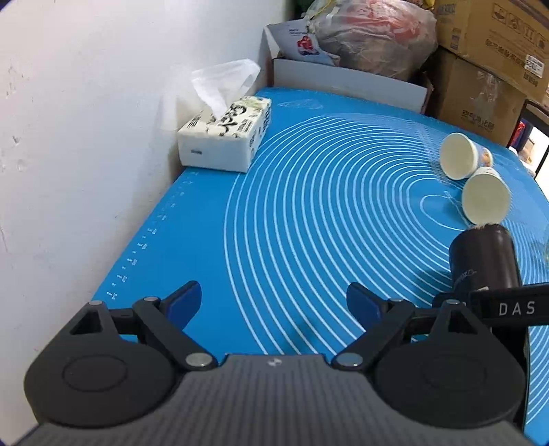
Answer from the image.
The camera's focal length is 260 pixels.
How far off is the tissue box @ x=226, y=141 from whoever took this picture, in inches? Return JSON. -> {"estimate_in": 10.7}
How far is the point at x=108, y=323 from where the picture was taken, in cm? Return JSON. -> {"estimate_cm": 7.0}
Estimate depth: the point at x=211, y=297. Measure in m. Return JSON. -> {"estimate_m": 0.193}
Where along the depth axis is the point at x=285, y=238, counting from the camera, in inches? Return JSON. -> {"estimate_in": 9.3}
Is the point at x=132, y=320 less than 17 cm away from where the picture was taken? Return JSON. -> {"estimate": true}
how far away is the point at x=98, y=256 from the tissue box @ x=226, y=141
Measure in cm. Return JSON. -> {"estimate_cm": 18.4}
